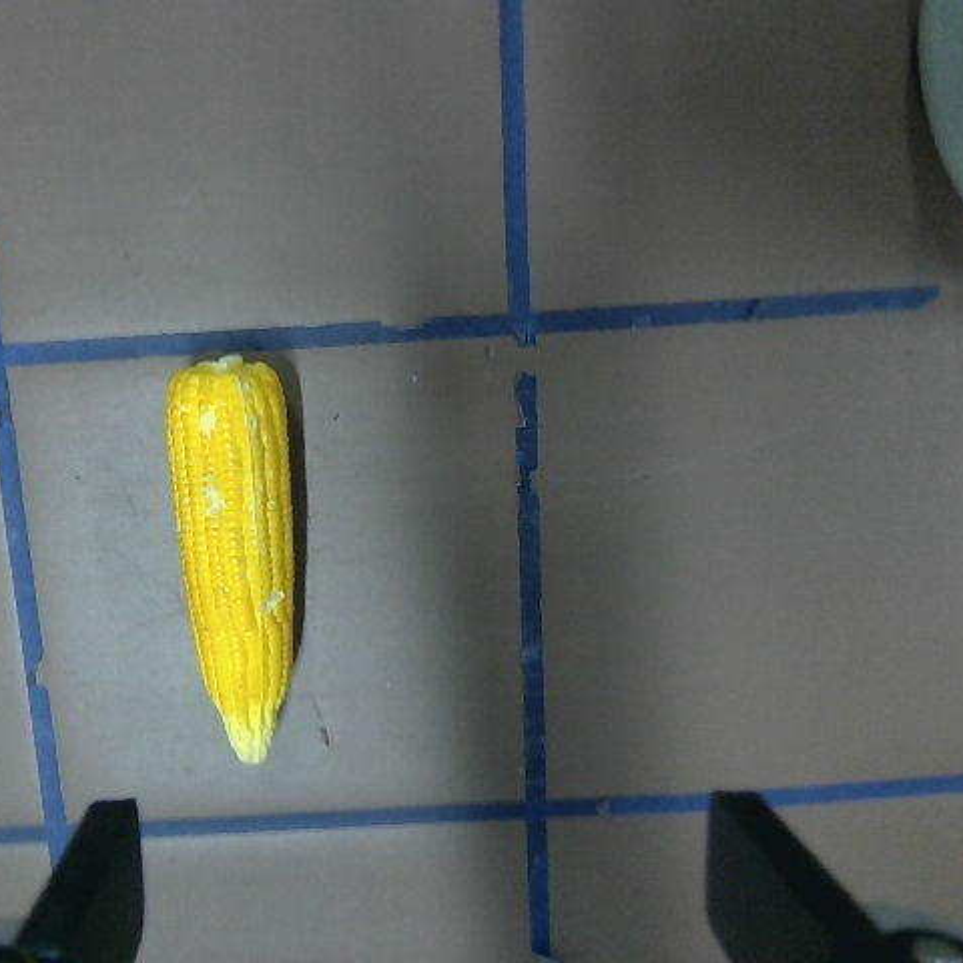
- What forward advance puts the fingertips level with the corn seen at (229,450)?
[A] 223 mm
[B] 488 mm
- A
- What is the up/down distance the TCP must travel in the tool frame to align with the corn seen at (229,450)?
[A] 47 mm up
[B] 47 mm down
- A
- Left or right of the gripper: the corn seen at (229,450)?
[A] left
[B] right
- A
